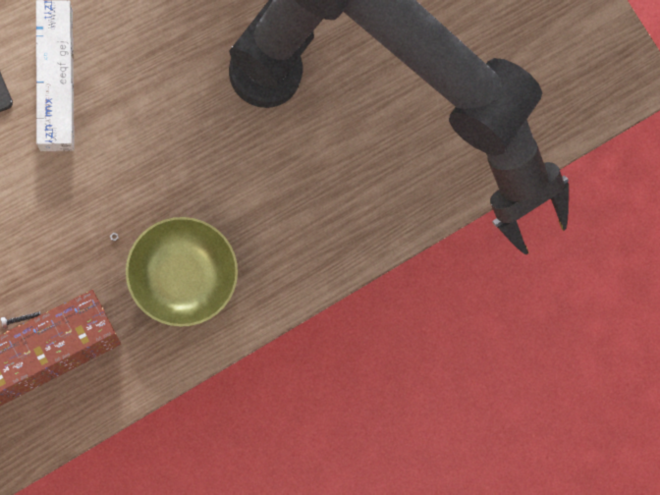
how far away is the surface at (x=4, y=378) from the camera in this shot

Around 127 cm.

Compare the surface at (x=593, y=97) with the surface at (x=220, y=389): which one is closer to the camera?

The surface at (x=593, y=97) sits closer.

Checking: how far is the bowl at (x=181, y=271) from the surface at (x=563, y=195)?

They're about 52 cm apart.

The bowl at (x=181, y=271) vs the surface at (x=231, y=386): is the first one farther from the camera?

No.

